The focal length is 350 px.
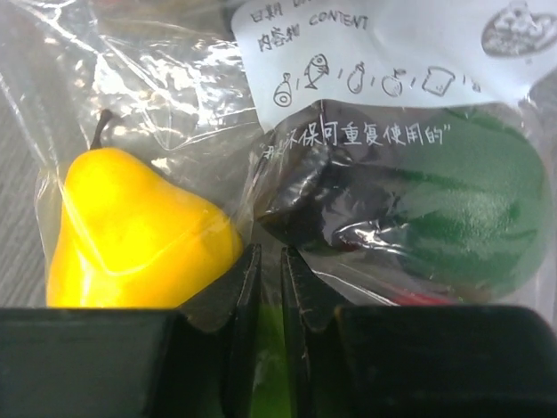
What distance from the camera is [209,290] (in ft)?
0.311

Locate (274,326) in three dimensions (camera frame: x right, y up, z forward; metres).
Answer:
(-0.002, -0.046, 0.137)

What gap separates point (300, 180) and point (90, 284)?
8.1 centimetres

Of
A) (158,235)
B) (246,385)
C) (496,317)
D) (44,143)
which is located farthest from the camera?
(44,143)

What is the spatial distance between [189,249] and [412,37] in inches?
4.38

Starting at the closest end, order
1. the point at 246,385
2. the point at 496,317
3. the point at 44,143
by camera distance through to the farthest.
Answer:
the point at 496,317, the point at 246,385, the point at 44,143

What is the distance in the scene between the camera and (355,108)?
13.2cm

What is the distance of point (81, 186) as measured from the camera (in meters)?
0.132

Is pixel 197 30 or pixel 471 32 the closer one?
pixel 471 32

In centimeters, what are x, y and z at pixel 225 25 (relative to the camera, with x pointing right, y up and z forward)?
(-2.5, 8.6, 16.2)

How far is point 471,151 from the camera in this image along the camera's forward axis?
0.137 meters

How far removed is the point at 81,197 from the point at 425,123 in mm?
134

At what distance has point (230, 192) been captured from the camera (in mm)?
173

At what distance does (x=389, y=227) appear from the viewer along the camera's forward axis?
0.139m

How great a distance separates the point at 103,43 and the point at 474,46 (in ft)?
0.510

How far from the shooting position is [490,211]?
14.2 cm

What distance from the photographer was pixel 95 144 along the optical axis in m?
0.159

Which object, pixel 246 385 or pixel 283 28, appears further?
pixel 283 28

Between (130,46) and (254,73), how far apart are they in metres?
0.069

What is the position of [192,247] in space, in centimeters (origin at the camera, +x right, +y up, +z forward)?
(-3.1, -1.4, 12.5)

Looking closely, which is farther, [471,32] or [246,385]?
[471,32]

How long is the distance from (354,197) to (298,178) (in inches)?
0.92

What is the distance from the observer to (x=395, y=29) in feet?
0.415
